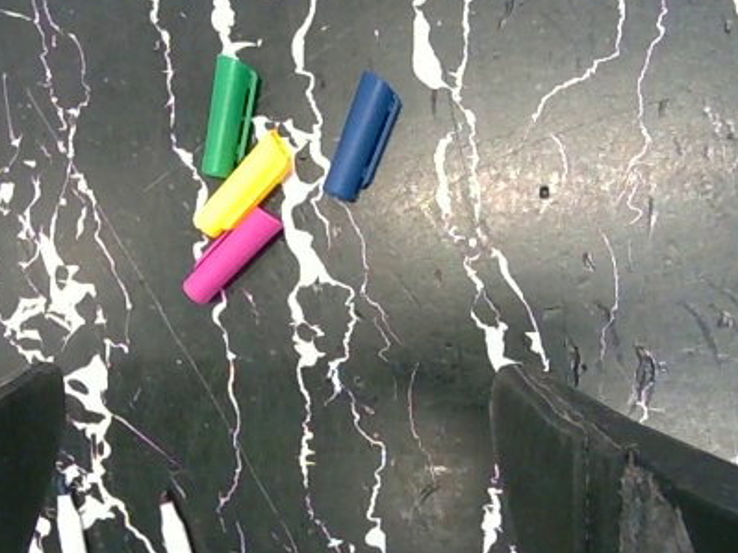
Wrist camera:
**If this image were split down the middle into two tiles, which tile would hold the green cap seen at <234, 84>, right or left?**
left

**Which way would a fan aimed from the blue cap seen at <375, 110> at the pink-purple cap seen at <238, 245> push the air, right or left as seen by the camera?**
left

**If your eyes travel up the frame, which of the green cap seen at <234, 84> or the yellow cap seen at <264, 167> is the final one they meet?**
the green cap

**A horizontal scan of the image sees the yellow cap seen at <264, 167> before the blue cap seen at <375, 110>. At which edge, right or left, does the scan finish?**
right

